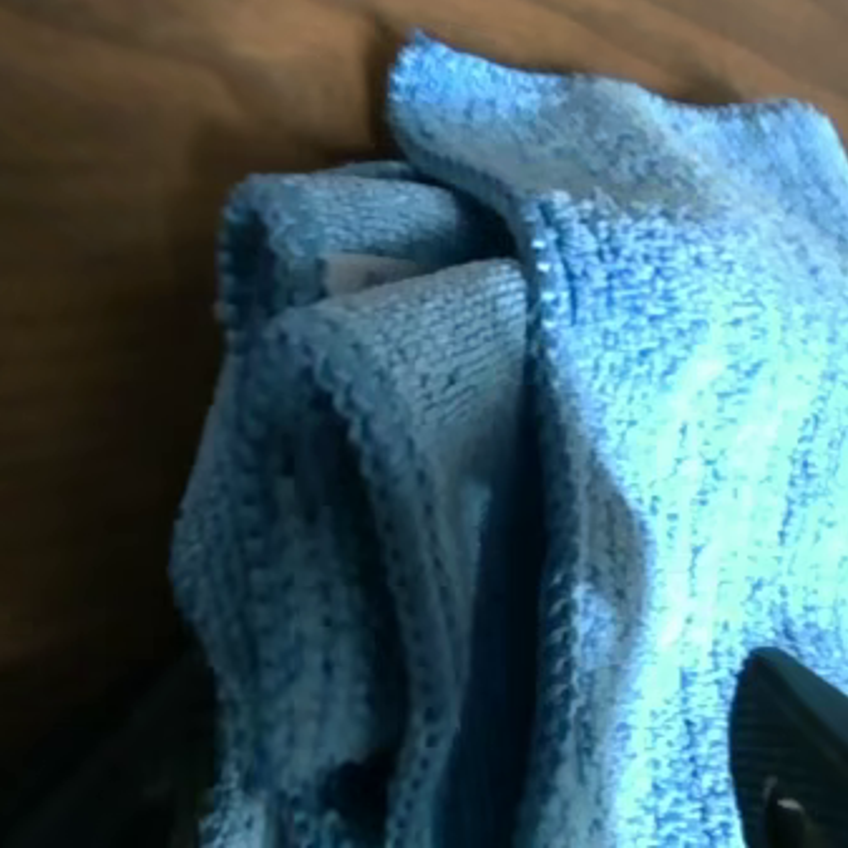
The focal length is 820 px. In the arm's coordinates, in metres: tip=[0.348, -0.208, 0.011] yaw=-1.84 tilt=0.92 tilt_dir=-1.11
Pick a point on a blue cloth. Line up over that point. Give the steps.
Blue cloth: at (564, 481)
Spot straight below the gripper: (453, 685)
Offset right in the picture ≈ 0.000 m
Offset up in the picture ≈ 0.024 m
Picture right, in the arm's axes = (cos(yaw), sin(yaw)) = (cos(-1.84), sin(-1.84)) = (-0.266, -0.964)
Picture up, in the arm's axes = (-sin(yaw), cos(yaw)) = (0.964, -0.266)
Move = offset right × picture right + offset up × picture up = 0.000 × (-0.266, -0.964) + 0.024 × (0.964, -0.266) = (0.023, -0.006) m
Target = tip + move = (0.348, -0.208) + (0.023, -0.006) = (0.371, -0.214) m
Distance to move = √(0.023² + (-0.006)²) = 0.024 m
Lined up already (within 0.02 m)? 0.024 ≥ 0.02, so no
